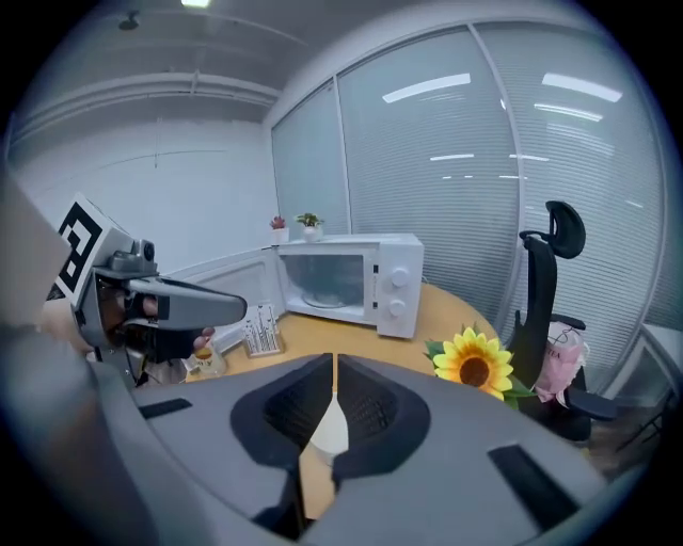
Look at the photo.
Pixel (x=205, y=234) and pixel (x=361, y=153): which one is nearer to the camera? pixel (x=361, y=153)
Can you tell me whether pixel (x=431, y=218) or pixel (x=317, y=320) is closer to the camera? pixel (x=317, y=320)
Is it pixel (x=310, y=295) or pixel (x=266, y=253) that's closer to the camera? pixel (x=266, y=253)
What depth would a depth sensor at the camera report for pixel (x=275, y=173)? about 1.730m
